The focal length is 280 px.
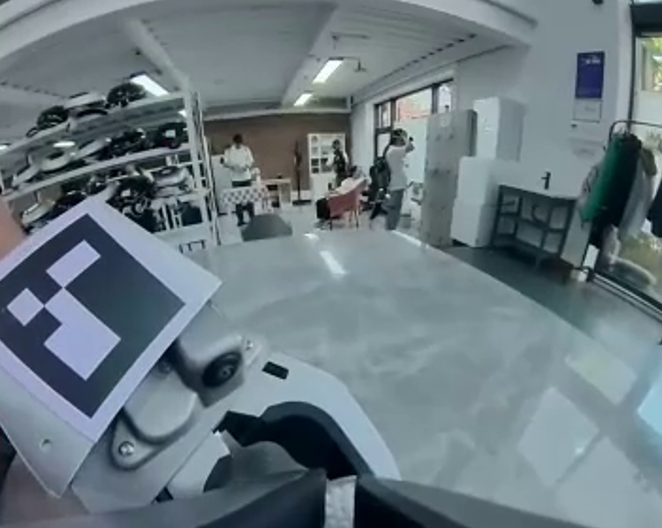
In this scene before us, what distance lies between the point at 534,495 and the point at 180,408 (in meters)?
0.250

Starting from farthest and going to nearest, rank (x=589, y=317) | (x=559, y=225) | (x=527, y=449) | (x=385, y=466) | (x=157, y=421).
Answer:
(x=559, y=225) > (x=589, y=317) > (x=527, y=449) > (x=385, y=466) > (x=157, y=421)

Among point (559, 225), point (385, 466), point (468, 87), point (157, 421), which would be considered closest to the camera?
point (157, 421)

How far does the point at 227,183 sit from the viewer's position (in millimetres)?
5542

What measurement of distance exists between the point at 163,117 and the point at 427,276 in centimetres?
273.4

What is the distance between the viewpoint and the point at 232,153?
5.359 m

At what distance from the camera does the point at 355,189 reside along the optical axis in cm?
504.9

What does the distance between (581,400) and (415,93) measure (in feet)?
18.648

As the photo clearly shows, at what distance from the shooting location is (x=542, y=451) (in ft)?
0.571

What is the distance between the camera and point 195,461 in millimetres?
92

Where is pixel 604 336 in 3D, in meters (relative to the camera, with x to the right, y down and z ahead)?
(1.892, 0.401, 1.446)

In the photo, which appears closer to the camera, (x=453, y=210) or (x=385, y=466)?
(x=385, y=466)

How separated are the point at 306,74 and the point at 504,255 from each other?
3930mm

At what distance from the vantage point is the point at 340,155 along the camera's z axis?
6013 millimetres

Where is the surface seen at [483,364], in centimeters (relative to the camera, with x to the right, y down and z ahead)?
(17.9, 11.2, 29.0)

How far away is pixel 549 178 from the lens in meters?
2.492

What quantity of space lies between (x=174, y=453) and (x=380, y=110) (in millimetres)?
6749

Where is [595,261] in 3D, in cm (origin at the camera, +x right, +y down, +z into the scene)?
(262.2, -16.2, 224.9)

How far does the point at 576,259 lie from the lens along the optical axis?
7.557 ft

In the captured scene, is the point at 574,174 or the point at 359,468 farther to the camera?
the point at 574,174

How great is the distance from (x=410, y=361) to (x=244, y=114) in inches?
272.89

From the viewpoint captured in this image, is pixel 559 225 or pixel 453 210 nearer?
pixel 559 225

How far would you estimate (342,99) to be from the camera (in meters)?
6.200
